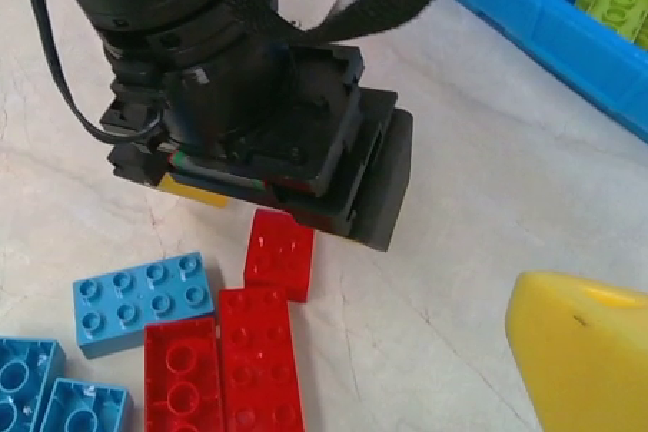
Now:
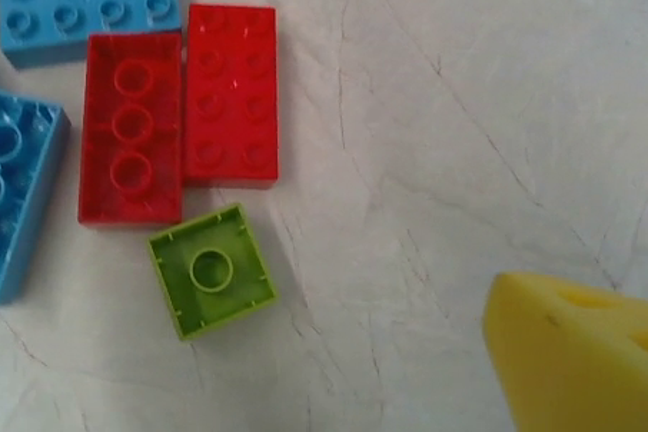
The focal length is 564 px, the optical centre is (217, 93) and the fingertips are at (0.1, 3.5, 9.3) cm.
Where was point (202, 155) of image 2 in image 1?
[240, 419]
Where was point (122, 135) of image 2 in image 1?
[175, 409]
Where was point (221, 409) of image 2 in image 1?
out of view
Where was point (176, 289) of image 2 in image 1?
out of view
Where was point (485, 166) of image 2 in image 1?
[485, 405]
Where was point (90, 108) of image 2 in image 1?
[149, 388]
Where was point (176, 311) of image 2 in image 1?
out of view
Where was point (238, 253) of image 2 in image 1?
out of view
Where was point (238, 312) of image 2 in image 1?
out of view
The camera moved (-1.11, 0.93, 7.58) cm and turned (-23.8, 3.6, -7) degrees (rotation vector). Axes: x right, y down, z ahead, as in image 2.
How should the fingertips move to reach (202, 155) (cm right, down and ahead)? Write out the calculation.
In image 1: (240, 419)
Lens distortion: small
Without the rotation = (240, 419) rotated by (23.8, -3.6, 7) degrees = (182, 153)
Disparity in x = 182 − 202 = -20 px
Pixels from centre = 182 − 217 = -35 px
Depth = (focal length × move right − pixels from centre × move ahead) ÷ disparity = (564 × (-1.11) − (-35) × 7.58) ÷ (-20) = (-626.04 − (-265.3)) ÷ (-20) = -360.74 ÷ (-20) = 18.0 cm
Right of the camera = (x − centre x) × depth ÷ focal length = (202 − 217) × 18.0 ÷ 564 = -0.5 cm
Down from the camera = (y − centre y) × depth ÷ focal length = (155 − 93) × 18.0 ÷ 564 = 2.0 cm
Offset = (right, down, depth) − fingertips = (-0.5, 2.0, 18.0) − (0.1, 3.5, 9.3) = (-0.6, -1.5, 8.7) cm
Between the fingers? no
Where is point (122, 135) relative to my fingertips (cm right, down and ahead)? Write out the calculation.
In image 1: (175, 409)
Lens distortion: small
Without the rotation = (175, 409) rotated by (23.8, -3.6, 7) degrees = (126, 140)
Disparity in y = 140 − 135 = 5 px, too small to triangulate
Estimated depth ≈ 18.3 cm
Right of the camera = (x − centre x) × depth ÷ focal length = (122 − 217) × 18.3 ÷ 564 = -3.1 cm
Down from the camera = (y − centre y) × depth ÷ focal length = (135 − 93) × 18.3 ÷ 564 = 1.4 cm
Offset = (right, down, depth) − fingertips = (-3.1, 1.4, 18.3) − (0.1, 3.5, 9.3) = (-3.2, -2.1, 9.0) cm
Between the fingers? no
